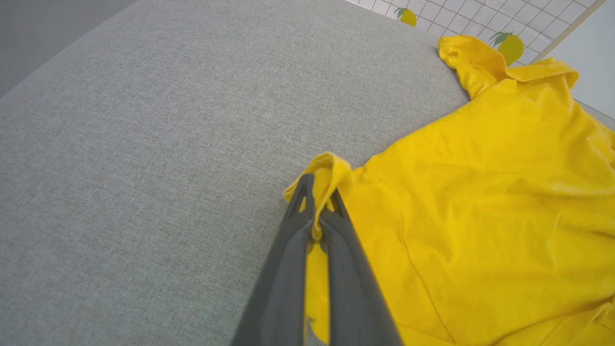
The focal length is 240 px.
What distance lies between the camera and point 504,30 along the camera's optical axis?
68.6 cm

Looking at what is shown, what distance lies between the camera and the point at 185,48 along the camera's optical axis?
23.5 cm

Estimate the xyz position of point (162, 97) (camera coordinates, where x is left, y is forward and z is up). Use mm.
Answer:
(125, 204, 66)

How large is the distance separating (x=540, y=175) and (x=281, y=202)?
0.250 m

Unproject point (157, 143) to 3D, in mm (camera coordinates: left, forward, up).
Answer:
(117, 186, 23)

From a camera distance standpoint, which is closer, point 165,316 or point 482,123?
point 165,316

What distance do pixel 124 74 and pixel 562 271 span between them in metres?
0.409

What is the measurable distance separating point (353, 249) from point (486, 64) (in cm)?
34.2

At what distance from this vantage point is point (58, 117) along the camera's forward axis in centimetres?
18.4

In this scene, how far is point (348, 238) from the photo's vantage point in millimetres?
74

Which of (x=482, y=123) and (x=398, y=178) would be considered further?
(x=482, y=123)

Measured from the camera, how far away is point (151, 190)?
0.559 ft

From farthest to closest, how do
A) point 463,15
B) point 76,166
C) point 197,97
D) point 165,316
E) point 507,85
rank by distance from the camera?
point 463,15
point 507,85
point 197,97
point 76,166
point 165,316

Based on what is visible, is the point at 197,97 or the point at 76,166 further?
the point at 197,97

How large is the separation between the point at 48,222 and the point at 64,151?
0.055 meters

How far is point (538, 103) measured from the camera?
0.266 metres

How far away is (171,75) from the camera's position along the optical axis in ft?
0.708

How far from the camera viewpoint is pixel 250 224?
0.171m

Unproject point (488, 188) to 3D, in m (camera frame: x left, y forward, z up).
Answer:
(-0.157, 0.205, -0.013)

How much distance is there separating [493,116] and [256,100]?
24.4 centimetres

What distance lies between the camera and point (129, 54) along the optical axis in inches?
8.79

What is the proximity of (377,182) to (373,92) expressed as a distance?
109mm

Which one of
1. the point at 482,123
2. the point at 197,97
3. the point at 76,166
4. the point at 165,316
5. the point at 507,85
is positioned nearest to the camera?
the point at 165,316
